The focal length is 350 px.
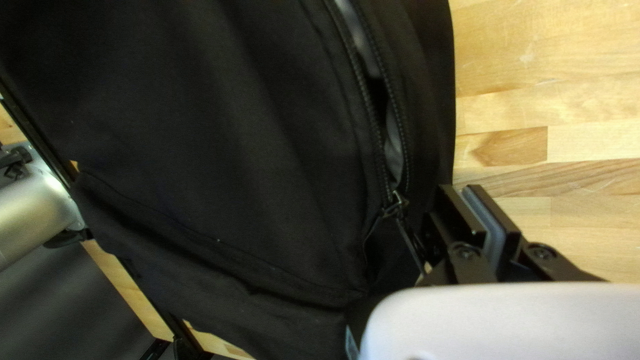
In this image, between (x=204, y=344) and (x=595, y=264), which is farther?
(x=204, y=344)

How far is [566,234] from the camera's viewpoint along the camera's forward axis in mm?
268

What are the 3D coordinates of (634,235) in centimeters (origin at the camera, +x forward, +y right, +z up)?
(24.8, 22.3, -3.1)

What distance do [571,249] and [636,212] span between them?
5.0 centimetres

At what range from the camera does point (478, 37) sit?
0.722 feet

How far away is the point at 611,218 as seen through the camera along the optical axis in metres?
0.25

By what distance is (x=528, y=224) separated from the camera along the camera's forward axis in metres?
0.28

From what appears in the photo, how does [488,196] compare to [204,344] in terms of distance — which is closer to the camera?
[488,196]

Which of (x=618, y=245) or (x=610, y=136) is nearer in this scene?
(x=610, y=136)

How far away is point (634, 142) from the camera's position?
0.22 m

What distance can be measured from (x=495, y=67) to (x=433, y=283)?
0.18 metres

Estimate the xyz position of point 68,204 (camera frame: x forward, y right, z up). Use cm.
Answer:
(53.6, -37.9, -2.0)

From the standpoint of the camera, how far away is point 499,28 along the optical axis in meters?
0.21

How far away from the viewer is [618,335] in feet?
0.23

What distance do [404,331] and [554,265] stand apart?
0.220ft

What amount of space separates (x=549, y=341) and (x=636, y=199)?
237 millimetres

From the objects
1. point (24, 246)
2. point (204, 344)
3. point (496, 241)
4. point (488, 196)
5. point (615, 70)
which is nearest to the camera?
point (496, 241)

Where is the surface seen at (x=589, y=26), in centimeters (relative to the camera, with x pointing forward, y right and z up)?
(19.6, 15.2, 9.2)

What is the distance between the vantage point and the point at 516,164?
0.834ft

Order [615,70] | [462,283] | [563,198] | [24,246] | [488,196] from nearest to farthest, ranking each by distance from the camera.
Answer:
[462,283], [488,196], [615,70], [563,198], [24,246]

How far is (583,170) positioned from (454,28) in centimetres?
13.0

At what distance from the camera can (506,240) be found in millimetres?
120

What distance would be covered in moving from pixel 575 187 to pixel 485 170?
0.06m
